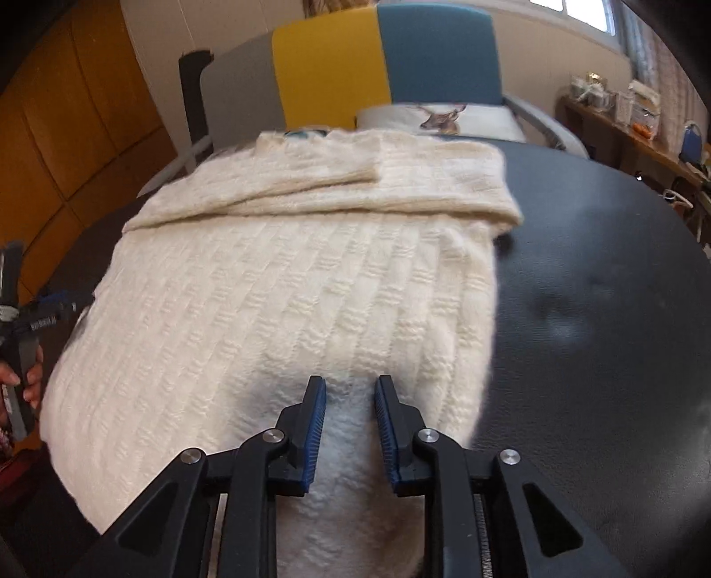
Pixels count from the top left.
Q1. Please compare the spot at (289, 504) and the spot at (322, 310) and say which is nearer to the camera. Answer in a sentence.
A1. The spot at (289, 504) sits closer.

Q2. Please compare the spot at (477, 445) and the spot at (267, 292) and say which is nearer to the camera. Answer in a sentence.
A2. The spot at (477, 445) sits closer.

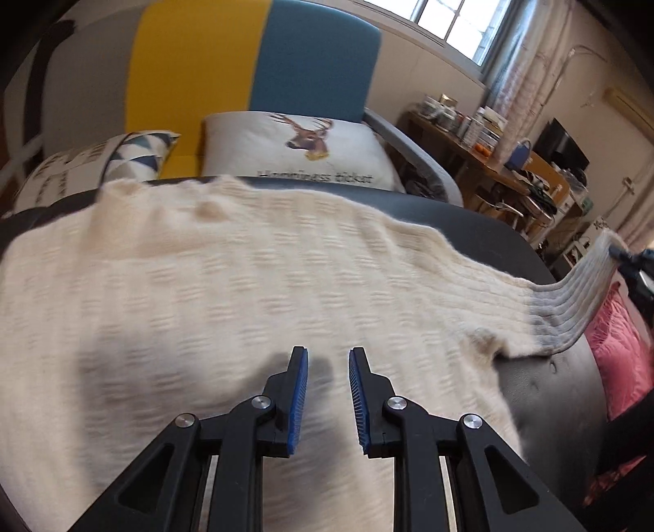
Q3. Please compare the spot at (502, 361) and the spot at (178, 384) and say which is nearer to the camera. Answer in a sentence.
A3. The spot at (178, 384) sits closer.

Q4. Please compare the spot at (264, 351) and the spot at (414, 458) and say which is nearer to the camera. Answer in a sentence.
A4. The spot at (414, 458) sits closer.

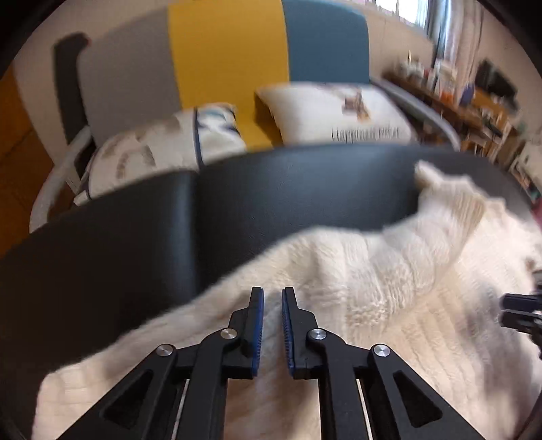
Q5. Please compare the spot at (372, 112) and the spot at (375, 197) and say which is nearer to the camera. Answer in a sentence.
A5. The spot at (375, 197) sits closer.

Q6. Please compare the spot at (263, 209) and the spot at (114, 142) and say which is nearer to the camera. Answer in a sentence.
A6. The spot at (263, 209) sits closer.

